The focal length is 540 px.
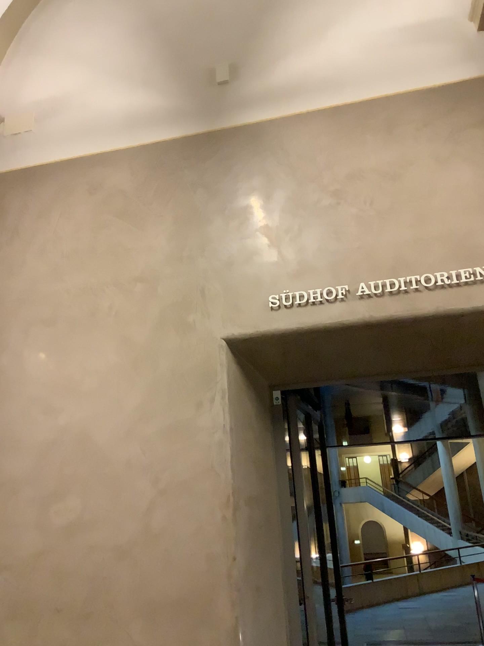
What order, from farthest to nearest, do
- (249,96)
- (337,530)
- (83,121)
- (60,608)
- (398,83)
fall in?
(337,530), (83,121), (249,96), (398,83), (60,608)

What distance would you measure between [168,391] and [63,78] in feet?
8.74

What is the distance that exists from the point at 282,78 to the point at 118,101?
1214 millimetres

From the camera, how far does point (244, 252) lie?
3.32 meters

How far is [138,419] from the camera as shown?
3.12 m

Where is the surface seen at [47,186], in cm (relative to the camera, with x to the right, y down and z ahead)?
(-138, -93, 384)

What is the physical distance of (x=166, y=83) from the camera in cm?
389

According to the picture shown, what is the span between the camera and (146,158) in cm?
373

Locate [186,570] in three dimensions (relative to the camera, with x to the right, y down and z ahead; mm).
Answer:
(-282, 1314, 2777)

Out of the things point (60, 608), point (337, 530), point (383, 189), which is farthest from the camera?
point (337, 530)

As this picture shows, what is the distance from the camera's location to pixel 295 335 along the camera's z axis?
10.2ft

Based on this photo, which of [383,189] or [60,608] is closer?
[60,608]

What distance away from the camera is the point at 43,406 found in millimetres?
3285

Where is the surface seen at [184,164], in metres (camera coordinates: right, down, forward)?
(-0.39, -1.03, 3.64)

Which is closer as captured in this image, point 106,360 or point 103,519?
point 103,519

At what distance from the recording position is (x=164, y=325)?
3.28 m

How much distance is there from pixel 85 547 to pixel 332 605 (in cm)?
246

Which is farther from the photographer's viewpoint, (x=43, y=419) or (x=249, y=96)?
(x=249, y=96)

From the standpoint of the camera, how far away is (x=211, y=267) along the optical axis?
3332 millimetres

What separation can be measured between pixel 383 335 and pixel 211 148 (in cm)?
169

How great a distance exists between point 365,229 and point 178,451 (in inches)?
66.2

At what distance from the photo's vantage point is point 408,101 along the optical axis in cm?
340

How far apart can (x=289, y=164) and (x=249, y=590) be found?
2.52m
